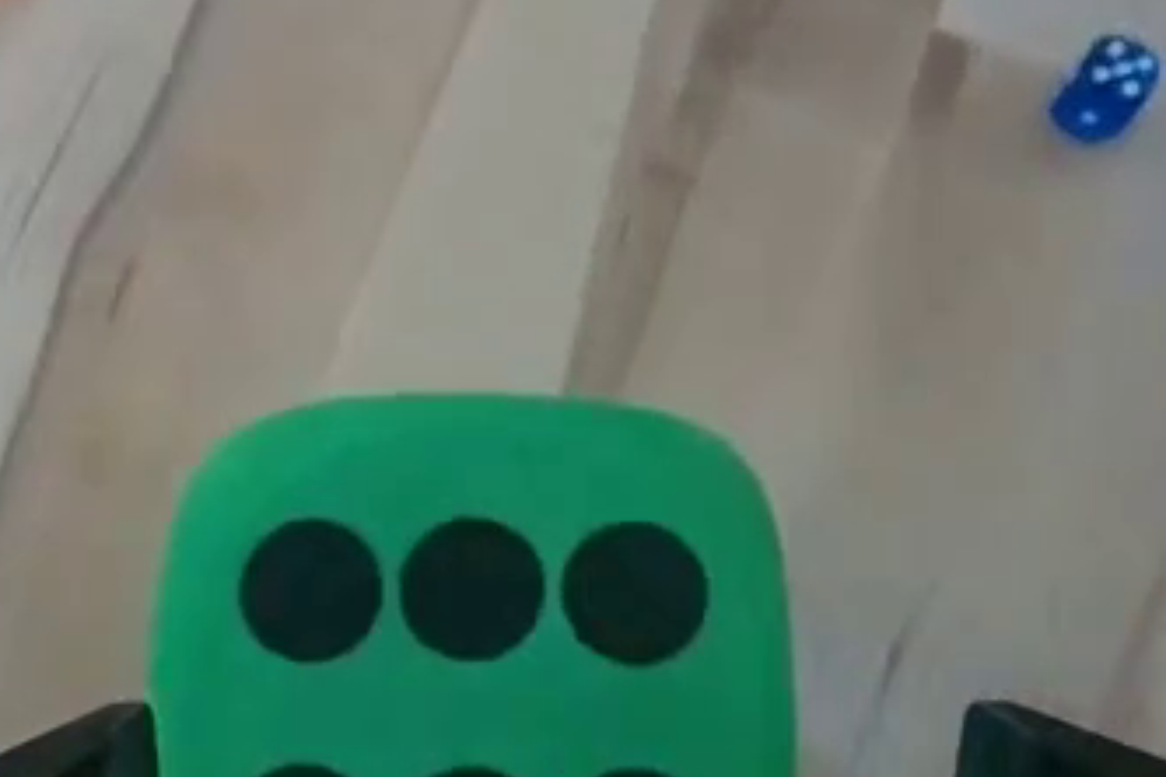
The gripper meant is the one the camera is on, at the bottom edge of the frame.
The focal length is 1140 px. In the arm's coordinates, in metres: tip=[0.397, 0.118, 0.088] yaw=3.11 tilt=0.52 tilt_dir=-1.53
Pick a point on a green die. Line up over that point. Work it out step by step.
Green die: pixel (470, 719)
Spot straight below the gripper: (558, 742)
Offset right in the picture ≈ -0.010 m
Offset up in the picture ≈ 0.003 m
Picture right, in the arm's axes = (cos(yaw), sin(yaw)) = (cos(3.11), sin(3.11)) = (-1.000, 0.032)
Picture up, in the arm's axes = (-sin(yaw), cos(yaw)) = (-0.032, -1.000)
Move = offset right × picture right + offset up × picture up = -0.010 × (-1.000, 0.032) + 0.003 × (-0.032, -1.000) = (0.010, -0.003) m
Target = tip + move = (0.397, 0.118) + (0.010, -0.003) = (0.407, 0.115) m
Length of the move = √(0.010² + (-0.003)²) = 0.010 m
Lined up before the move (within 0.02 m)? 0.010 < 0.02, so yes
